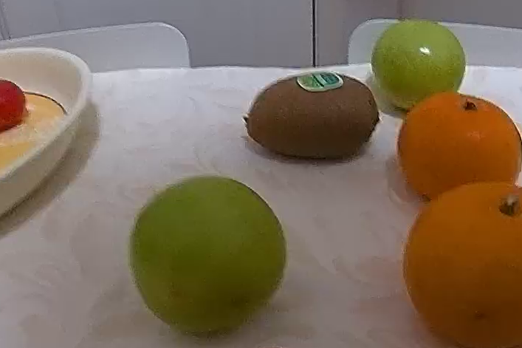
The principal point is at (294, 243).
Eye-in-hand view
Prompt: In mm, what is the displacement from the camera's optical center to the kiwi? Use the axes x right, y down, z forward.
Response: 14, -66, 255

Prompt: in camera coordinates (x right, y down, z forward), what is the position of the green apple? use mm.
Response: -22, 0, 168

